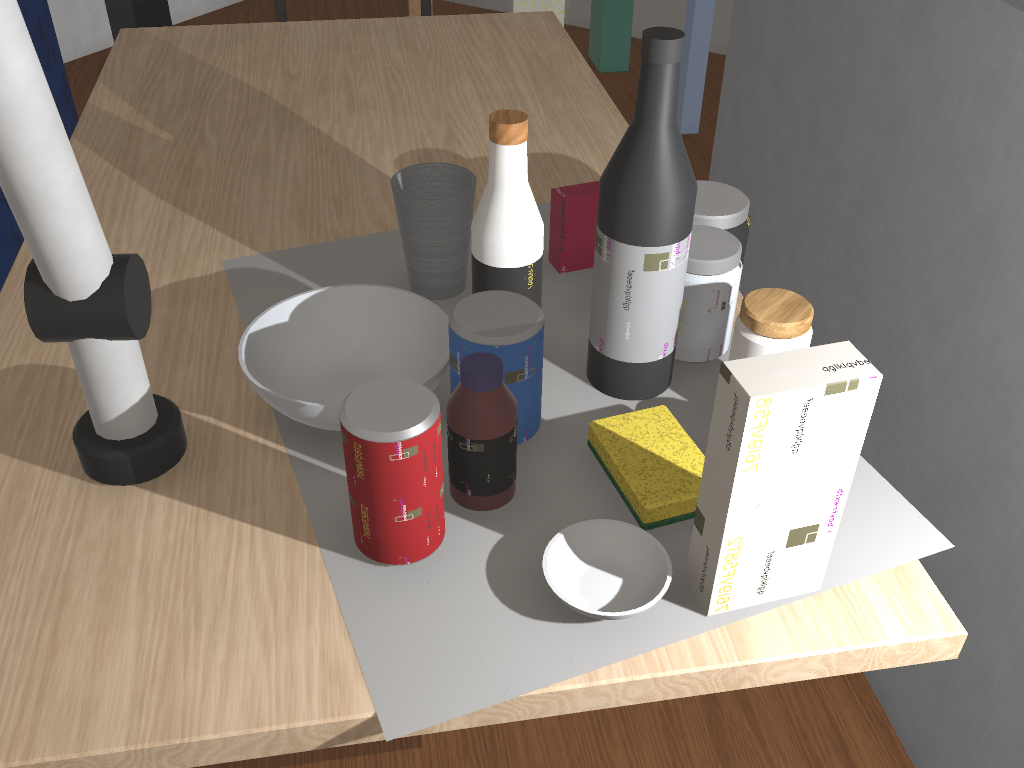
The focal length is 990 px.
- Estimate the camera's range to the bowl @ (607, 568). I need it in centimetres. Tell me briefly.
- Close to 69.4 centimeters.
- Is the jar @ (709, 295) further back in the scene than the can @ (394, 470)?
- Yep.
- how far the bottle @ (643, 235) from the jar @ (709, 295)
I need it in centimetres. Tell me briefly.
- Around 11.9 centimeters.
